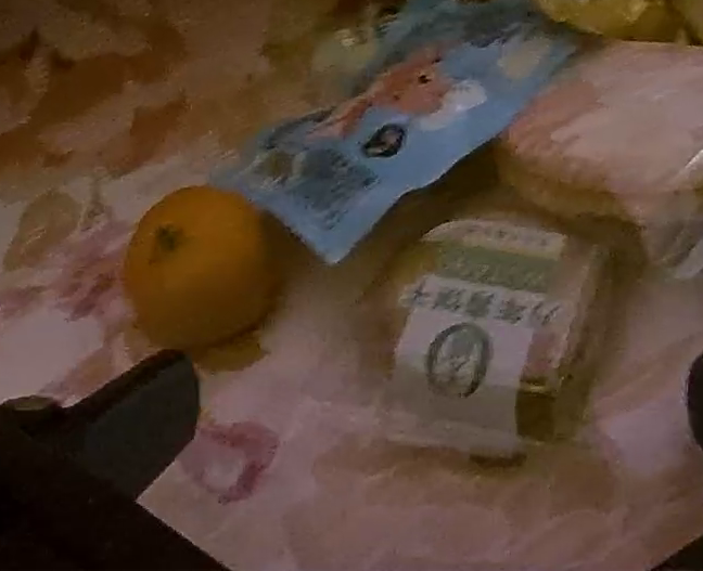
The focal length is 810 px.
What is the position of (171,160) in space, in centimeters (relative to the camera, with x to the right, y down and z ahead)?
(-5.0, -3.3, 21.8)

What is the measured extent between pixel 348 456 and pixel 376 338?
0.03m

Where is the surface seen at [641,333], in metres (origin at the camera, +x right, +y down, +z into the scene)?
(0.065, 0.012, 0.175)

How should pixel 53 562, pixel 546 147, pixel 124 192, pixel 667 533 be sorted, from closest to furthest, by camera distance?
pixel 53 562 → pixel 667 533 → pixel 546 147 → pixel 124 192

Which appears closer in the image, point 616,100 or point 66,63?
point 616,100

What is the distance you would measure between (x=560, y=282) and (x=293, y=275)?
0.217 ft

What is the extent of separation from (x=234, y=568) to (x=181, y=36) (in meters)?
0.15

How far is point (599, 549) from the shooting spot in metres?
0.15

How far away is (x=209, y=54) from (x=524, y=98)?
101 mm

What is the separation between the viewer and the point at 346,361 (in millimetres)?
181

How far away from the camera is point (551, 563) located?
0.15 meters

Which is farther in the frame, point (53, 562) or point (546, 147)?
point (546, 147)

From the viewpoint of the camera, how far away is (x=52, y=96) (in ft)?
0.74

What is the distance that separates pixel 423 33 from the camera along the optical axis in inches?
8.15

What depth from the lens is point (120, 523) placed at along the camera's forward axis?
0.08 m

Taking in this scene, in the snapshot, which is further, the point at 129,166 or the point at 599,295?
the point at 129,166

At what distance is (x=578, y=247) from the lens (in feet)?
0.55

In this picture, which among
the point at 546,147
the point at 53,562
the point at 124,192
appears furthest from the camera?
the point at 124,192

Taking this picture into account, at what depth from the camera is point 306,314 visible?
0.621ft

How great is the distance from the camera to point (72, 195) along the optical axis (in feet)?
0.70

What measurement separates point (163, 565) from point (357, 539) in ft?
0.31

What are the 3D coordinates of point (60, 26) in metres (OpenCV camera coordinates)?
(-0.089, -0.074, 0.223)

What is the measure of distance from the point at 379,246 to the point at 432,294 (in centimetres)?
3.6
